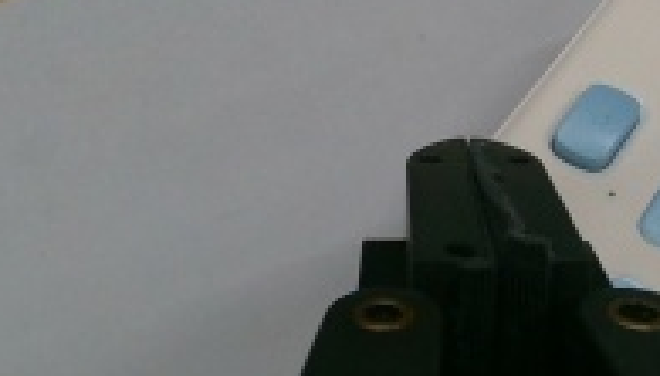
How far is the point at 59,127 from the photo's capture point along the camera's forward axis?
198 millimetres

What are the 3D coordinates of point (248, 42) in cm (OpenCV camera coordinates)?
(-2.1, -3.9, 20.4)

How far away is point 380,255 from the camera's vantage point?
0.09 metres

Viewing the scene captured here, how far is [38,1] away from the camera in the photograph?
229mm

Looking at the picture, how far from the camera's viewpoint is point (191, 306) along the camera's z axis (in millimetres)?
161

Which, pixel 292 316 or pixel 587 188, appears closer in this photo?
pixel 587 188

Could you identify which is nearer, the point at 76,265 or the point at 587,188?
the point at 587,188

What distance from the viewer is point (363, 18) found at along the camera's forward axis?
0.20 m

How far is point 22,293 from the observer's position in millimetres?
171

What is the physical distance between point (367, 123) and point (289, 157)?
21mm

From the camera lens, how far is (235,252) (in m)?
0.17

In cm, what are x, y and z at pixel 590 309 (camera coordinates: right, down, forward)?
(2.6, 1.2, 7.2)

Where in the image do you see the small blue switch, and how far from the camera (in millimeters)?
(594, 127), 130 millimeters

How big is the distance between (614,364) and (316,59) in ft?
0.47

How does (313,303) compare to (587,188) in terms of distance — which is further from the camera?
(313,303)

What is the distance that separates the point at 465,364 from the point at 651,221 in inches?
2.31

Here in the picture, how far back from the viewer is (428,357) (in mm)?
66

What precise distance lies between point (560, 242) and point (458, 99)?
0.10 metres
